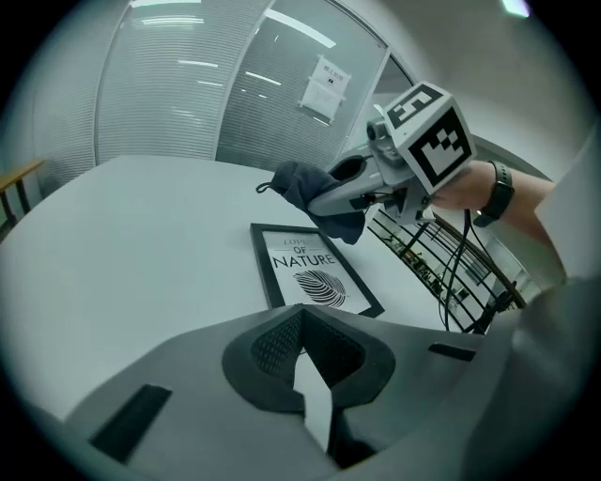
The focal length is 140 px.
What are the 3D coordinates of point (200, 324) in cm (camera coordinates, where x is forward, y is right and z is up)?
(9.3, -8.5, -7.2)

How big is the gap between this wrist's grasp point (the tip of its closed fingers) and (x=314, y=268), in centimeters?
9.0

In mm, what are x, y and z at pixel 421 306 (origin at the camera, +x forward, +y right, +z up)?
(216, 236, -135)

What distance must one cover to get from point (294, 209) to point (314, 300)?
0.243m

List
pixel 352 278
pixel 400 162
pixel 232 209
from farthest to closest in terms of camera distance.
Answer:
pixel 232 209 → pixel 352 278 → pixel 400 162

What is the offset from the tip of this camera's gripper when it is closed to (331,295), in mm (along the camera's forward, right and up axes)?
(59, 29, -18)

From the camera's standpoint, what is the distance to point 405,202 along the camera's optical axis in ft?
0.429

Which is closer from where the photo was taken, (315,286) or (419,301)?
(315,286)

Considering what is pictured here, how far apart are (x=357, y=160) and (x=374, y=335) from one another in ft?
0.602

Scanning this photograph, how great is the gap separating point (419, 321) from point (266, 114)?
136.1cm

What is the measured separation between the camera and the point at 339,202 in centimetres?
15.5

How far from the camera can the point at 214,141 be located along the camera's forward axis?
82.4 cm

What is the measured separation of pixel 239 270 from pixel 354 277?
0.547 ft

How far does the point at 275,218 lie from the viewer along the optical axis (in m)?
0.281

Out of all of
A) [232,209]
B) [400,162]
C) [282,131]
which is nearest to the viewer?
[400,162]

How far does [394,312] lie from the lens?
184 mm

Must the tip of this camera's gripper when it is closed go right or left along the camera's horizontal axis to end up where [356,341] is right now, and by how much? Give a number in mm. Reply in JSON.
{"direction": "right", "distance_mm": 18}

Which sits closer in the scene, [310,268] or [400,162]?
[400,162]

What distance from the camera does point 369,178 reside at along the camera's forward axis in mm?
129

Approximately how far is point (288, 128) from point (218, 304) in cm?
130.3

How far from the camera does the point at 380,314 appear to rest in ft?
0.566

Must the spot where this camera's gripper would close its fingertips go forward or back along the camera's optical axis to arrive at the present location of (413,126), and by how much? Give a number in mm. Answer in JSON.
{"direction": "back", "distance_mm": 35}

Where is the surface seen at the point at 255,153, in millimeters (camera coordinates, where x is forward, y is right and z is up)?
(1023, -371, 691)

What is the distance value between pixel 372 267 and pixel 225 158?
1.215 meters

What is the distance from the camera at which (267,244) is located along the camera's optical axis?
0.202 metres

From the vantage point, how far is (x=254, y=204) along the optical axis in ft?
0.974

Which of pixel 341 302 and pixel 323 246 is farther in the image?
pixel 323 246
